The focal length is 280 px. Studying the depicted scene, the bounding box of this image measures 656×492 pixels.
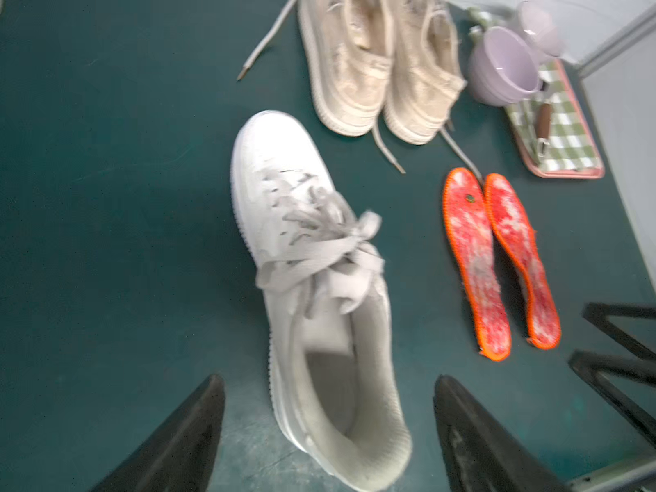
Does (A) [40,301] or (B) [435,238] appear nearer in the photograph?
(A) [40,301]

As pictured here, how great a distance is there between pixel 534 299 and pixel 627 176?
1.488ft

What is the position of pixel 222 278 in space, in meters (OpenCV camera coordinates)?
(-0.094, 0.027, 0.246)

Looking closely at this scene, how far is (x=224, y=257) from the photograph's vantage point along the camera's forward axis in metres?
0.25

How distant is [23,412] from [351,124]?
13.71 inches

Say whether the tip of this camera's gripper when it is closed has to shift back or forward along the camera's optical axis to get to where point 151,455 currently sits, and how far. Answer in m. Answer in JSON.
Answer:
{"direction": "back", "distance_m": 0.030}

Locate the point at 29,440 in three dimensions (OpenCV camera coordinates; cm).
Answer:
(-19.4, 11.8, 18.2)

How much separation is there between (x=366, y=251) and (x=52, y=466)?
0.24 metres

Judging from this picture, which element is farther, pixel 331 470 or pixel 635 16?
pixel 635 16

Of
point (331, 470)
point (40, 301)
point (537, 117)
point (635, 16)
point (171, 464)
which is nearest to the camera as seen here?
point (171, 464)

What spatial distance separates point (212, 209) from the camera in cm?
25.8

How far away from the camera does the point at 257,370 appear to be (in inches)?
9.34

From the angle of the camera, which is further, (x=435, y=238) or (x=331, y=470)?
(x=435, y=238)

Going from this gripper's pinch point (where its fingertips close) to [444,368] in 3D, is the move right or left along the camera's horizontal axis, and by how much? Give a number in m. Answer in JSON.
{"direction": "right", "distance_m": 0.125}

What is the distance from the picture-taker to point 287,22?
1.148 feet

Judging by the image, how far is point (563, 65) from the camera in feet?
1.98

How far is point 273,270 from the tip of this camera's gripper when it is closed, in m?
0.09

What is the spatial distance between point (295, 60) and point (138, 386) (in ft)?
1.16

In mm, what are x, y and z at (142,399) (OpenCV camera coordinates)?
(-137, 106, 206)

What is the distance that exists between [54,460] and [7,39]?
0.32 meters

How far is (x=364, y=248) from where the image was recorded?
17.4 centimetres

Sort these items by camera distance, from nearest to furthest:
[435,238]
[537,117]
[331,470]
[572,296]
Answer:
[331,470], [435,238], [572,296], [537,117]

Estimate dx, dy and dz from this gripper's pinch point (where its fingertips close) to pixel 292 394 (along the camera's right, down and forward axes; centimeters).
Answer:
(-2.2, 3.2, 6.6)

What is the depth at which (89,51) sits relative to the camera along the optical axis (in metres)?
0.26

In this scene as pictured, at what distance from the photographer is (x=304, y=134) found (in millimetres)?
260

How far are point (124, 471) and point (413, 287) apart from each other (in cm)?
28.8

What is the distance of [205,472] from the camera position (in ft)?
0.28
